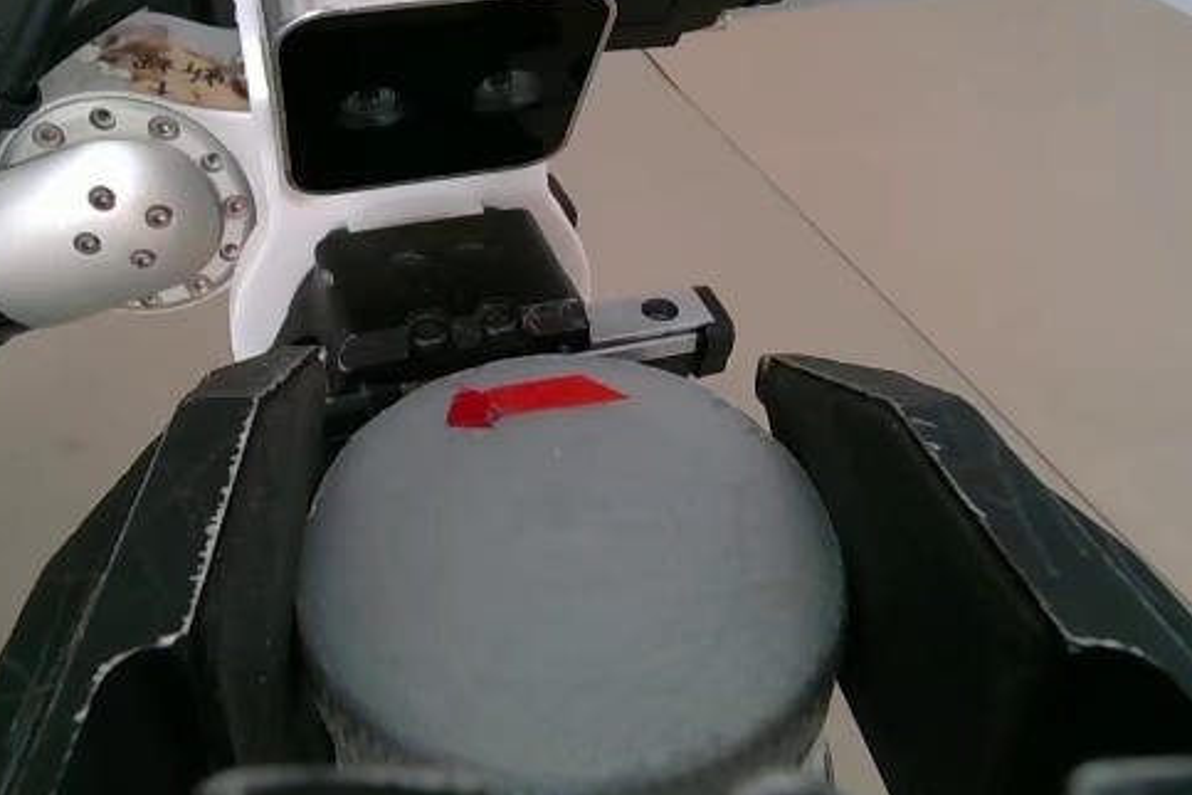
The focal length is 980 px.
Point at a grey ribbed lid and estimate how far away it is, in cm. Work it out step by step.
Location: (578, 608)
Endpoints: (299, 612), (839, 586)
Size in the image = sqrt((839 - 299)^2 + (612 - 586)^2) = 541 px
Real size ≈ 4.3 cm
Distance from the camera = focal length * real size / size in the image = 980 * 4.3 / 541 = 7.8 cm
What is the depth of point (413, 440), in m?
0.09
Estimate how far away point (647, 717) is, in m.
0.07
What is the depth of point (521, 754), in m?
0.07
